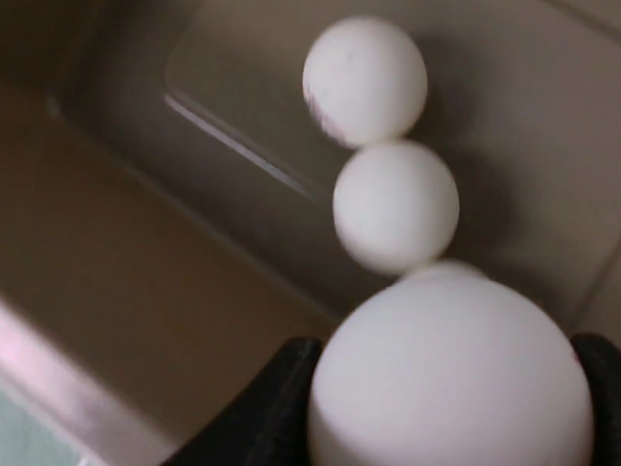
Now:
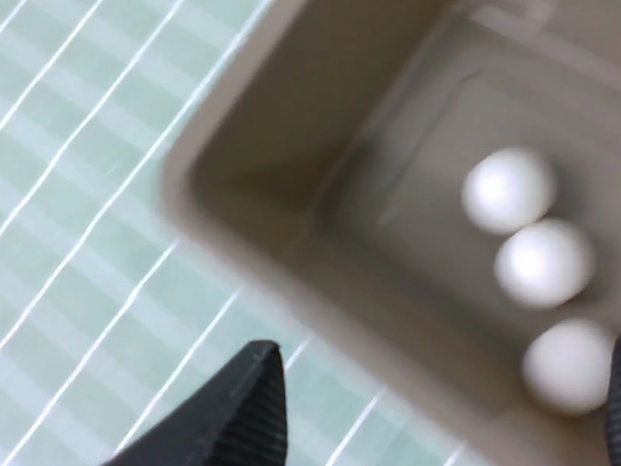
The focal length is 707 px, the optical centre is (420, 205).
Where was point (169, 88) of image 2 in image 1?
out of view
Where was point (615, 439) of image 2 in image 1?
on the gripper
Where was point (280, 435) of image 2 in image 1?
on the gripper
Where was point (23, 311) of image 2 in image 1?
out of view
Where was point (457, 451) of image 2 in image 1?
hidden
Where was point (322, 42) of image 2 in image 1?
out of view
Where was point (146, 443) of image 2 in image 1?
on the gripper
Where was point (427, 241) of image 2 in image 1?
[226, 120]
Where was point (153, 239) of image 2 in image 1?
out of view
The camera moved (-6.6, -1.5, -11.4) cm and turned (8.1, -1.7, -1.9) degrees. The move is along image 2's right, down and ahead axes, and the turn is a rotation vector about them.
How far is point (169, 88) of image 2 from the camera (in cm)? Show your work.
In image 1: out of view, so can't triangulate
Depth ≈ 42.4 cm
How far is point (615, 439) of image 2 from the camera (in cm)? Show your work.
In image 1: it moves with the camera, so can't triangulate
Depth ≈ 11.3 cm
